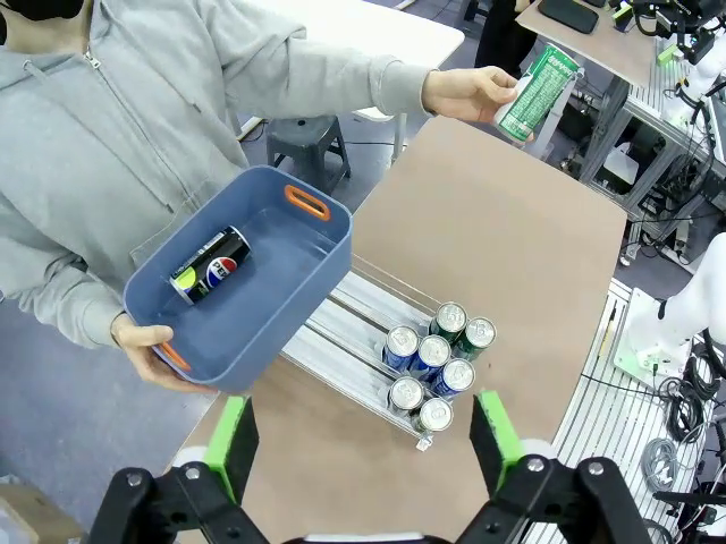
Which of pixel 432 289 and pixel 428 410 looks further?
pixel 432 289

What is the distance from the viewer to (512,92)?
47.5 cm

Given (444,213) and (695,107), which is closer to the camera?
(444,213)

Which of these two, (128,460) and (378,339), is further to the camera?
(128,460)

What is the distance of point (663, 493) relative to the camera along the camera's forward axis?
2.199 ft

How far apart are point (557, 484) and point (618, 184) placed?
219.6cm

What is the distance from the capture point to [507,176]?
0.960 metres

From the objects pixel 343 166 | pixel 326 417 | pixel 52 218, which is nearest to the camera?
pixel 52 218

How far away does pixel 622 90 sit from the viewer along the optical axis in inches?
62.20

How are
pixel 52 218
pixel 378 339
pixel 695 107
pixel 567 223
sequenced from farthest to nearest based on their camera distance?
pixel 695 107
pixel 567 223
pixel 378 339
pixel 52 218

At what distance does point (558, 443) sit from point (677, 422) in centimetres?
37.5

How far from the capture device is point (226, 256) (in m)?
0.535

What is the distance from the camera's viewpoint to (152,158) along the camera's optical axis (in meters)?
0.508

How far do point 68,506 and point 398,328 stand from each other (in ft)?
6.011

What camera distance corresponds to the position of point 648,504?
72.7 cm

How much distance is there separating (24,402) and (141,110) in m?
1.952

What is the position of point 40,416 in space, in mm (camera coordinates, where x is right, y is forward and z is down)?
(-1589, 1457, 697)

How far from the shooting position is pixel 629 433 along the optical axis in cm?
81.3

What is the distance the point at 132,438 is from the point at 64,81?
1.589m

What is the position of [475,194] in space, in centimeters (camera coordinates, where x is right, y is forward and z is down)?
(26.4, 93.1, -19.0)

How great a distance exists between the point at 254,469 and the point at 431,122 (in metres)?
0.926

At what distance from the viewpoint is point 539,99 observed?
467 mm

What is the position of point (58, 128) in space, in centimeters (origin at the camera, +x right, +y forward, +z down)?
(-38.4, 38.5, -18.3)
